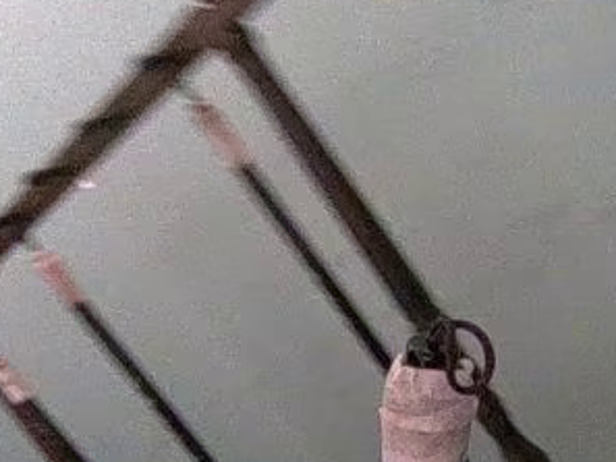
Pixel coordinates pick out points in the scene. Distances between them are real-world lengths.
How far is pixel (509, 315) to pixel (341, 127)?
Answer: 14.5 centimetres.
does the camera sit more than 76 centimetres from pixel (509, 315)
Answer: No.
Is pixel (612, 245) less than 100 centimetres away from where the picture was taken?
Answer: Yes.
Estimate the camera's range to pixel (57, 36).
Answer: 53.4 centimetres.
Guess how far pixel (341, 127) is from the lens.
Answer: 47.0 centimetres.
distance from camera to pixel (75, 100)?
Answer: 54.9 centimetres.
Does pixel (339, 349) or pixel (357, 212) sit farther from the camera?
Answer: Pixel (339, 349).
